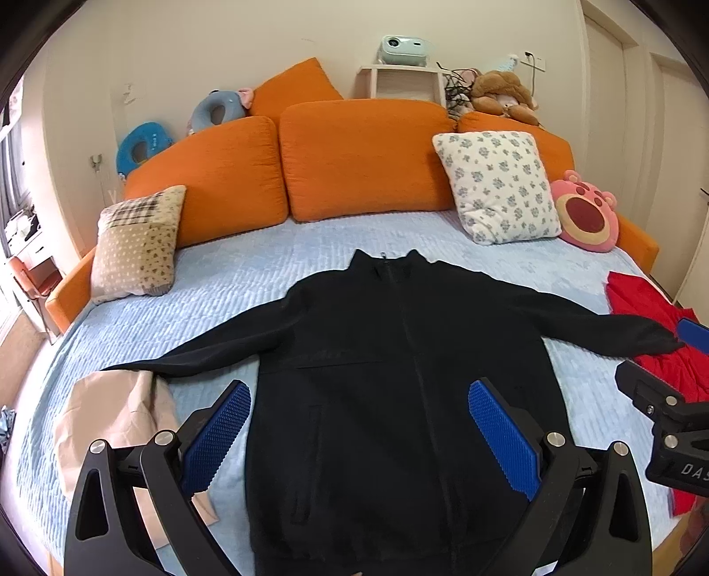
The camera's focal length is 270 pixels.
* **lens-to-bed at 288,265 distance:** 28.2 in.
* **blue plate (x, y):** Not found.
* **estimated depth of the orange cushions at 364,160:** 31.4 in.
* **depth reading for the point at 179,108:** 31.4 in.
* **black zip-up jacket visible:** YES.
